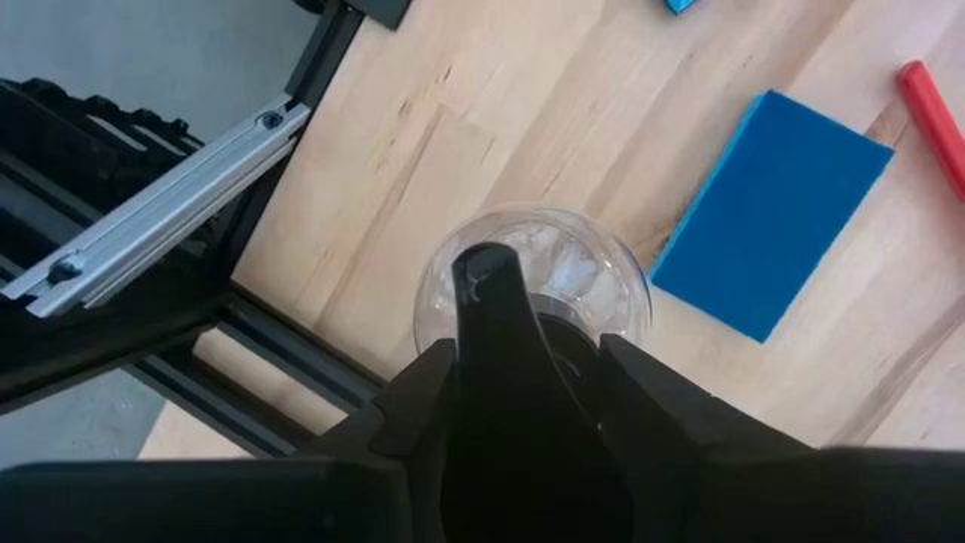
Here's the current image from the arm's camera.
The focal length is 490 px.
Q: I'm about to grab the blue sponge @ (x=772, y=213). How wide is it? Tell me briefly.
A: Approximately 6.4cm.
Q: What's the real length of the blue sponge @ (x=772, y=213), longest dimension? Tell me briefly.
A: Roughly 10.3cm.
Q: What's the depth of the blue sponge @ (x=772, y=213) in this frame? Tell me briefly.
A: Somewhere near 22.8cm.
